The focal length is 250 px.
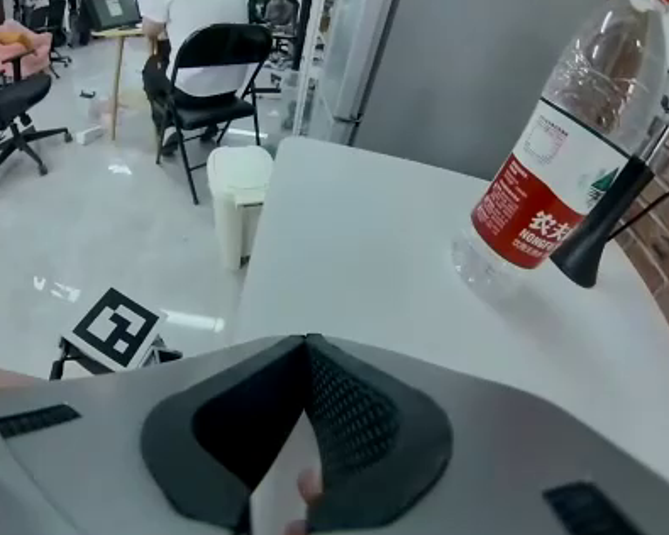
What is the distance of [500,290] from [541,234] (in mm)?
69

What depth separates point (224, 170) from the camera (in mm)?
696

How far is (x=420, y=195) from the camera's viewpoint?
0.242 m

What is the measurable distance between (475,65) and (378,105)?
0.703 feet

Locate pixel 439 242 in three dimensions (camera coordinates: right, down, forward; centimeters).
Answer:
(8.7, -1.8, 20.8)

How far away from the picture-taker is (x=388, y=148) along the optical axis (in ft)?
1.696

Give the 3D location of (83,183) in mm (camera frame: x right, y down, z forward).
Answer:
(-1324, -376, 937)

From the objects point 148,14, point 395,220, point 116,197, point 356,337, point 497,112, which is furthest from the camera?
point 116,197

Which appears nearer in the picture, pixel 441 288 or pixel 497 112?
pixel 441 288

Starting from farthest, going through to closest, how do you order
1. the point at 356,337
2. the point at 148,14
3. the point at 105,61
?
the point at 105,61
the point at 148,14
the point at 356,337

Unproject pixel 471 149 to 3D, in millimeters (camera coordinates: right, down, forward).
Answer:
(335, -265, 537)

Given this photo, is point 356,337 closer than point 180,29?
Yes

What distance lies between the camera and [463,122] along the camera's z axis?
477 mm

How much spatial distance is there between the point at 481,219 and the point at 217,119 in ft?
3.749

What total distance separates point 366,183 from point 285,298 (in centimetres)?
14.1

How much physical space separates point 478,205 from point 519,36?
19.69 inches

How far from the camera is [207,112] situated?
0.874 m

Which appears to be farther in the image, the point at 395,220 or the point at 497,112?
the point at 497,112

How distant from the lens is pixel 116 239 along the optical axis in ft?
2.853

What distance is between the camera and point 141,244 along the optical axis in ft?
2.950

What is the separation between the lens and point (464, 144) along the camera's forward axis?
52.5cm

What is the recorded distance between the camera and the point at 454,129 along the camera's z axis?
0.489 meters

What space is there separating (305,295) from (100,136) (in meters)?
1.996
